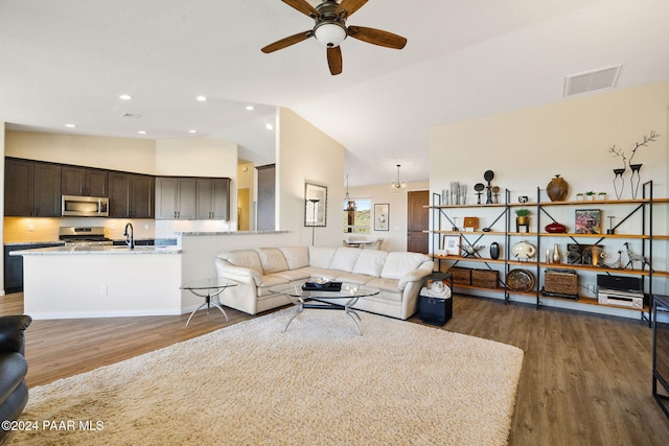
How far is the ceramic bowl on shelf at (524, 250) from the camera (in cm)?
442.2
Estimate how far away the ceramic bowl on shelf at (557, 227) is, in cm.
415.2
